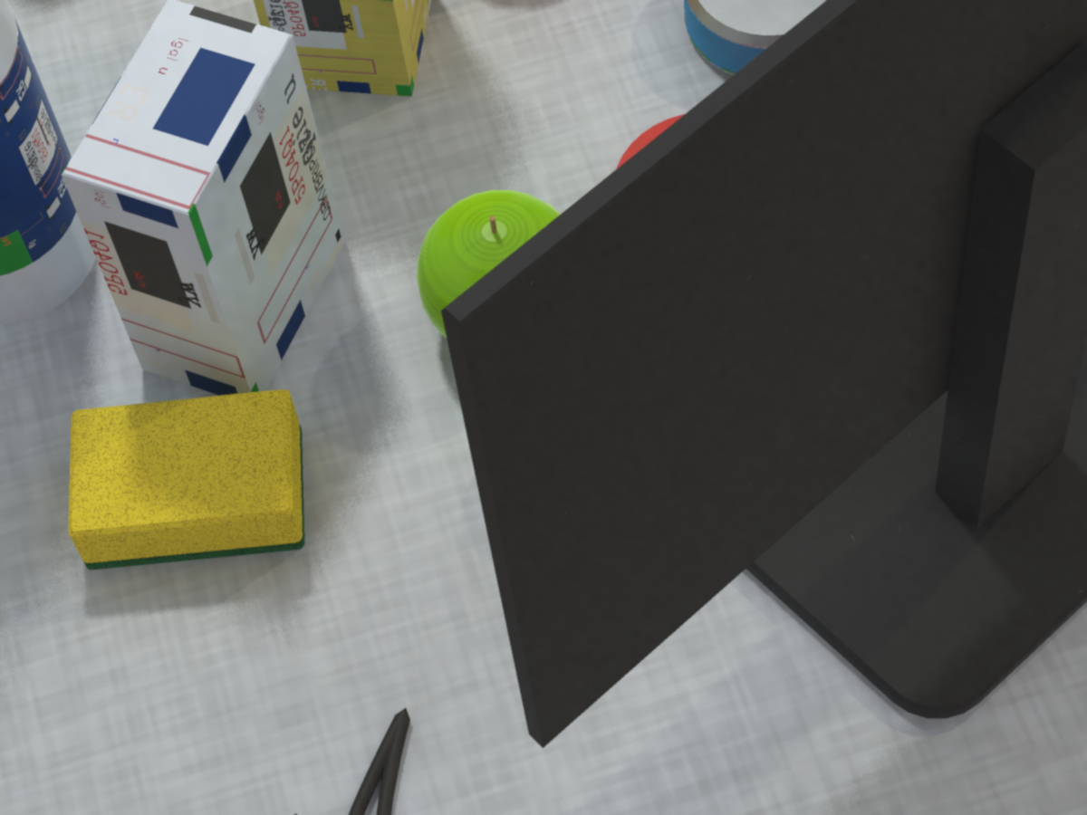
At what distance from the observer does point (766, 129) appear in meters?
0.762

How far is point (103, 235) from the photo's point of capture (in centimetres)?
108.1

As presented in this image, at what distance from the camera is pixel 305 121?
1119mm

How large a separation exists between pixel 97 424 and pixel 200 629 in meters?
0.104

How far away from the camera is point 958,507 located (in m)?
1.102

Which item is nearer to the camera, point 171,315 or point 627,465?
point 627,465

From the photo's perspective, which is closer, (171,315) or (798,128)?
(798,128)

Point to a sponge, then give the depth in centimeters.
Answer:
(186, 480), 111.3 centimeters

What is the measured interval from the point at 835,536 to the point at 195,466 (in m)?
0.283

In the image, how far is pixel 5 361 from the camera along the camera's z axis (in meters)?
1.194

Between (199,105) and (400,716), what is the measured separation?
0.272m

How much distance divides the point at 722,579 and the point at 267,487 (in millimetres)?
225

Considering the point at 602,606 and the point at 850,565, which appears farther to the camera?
the point at 850,565

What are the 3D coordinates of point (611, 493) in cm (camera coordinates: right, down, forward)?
(2.3, 2.9, 85.9)

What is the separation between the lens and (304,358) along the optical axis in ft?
3.879

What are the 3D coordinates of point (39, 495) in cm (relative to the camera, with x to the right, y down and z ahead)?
(-23.0, 4.0, 115.6)

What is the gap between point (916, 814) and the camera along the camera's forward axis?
3.443ft

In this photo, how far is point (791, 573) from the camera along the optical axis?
3.600 feet
